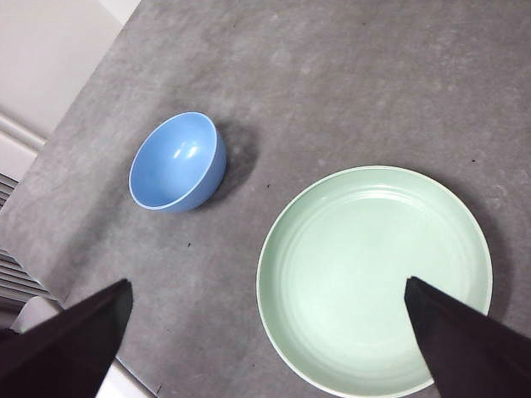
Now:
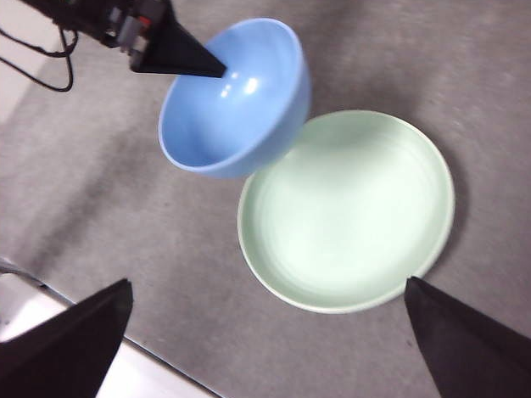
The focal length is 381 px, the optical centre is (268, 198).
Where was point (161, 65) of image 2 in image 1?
moved
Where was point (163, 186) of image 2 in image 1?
[187, 224]
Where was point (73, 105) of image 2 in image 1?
[110, 130]
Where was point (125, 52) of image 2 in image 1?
moved
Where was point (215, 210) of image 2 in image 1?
[236, 256]
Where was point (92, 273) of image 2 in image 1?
hidden
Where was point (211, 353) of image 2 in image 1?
out of view
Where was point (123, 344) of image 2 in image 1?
[137, 389]
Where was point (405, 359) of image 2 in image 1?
out of view
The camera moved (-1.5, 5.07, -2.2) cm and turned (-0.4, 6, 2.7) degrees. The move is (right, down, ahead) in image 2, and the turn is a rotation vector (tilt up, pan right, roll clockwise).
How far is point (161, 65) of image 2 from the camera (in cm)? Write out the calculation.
Match in image 1: it moved, so can't triangulate
Depth by eye ≈ 33.6 cm
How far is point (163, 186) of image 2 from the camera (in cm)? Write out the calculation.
Match in image 1: (187, 224)
Lens distortion: small
Without the rotation = (187, 224) rotated by (0.4, -6, -2.7) degrees = (146, 227)
Disparity in y = 227 - 186 = 41 px
Pixels from centre = 227 - 198 = 29 px
Depth = (focal length × move down - pixels from centre × move ahead) / disparity = (381 × 5.07 - 29 × (-2.2)) / 41 = (1931.67 - (-63.8)) / 41 = 1995.47 / 41 = 48.7 cm
